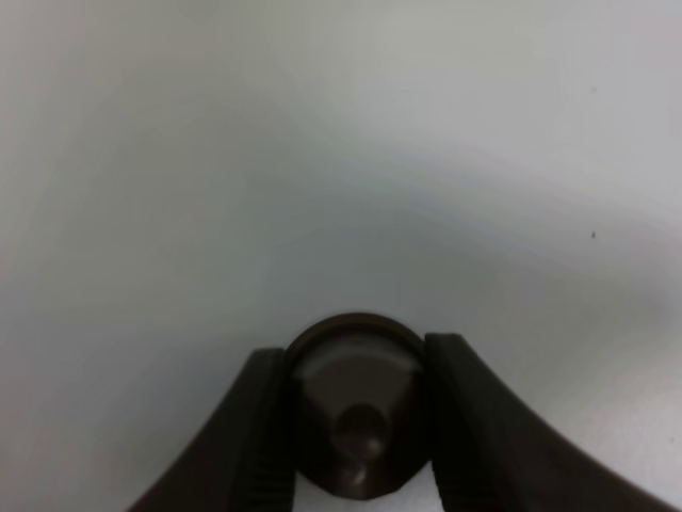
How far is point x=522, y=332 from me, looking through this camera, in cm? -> The depth is 13.1 cm.
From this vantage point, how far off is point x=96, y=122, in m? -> Roughly 0.134 m from the viewpoint.
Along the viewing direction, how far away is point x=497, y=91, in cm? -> 13.4 cm from the camera.
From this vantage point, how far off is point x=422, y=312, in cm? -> Maybe 13.2 cm.
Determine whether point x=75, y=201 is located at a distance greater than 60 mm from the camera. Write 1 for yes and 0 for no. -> 1
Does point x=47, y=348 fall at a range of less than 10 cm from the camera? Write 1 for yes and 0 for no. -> 0
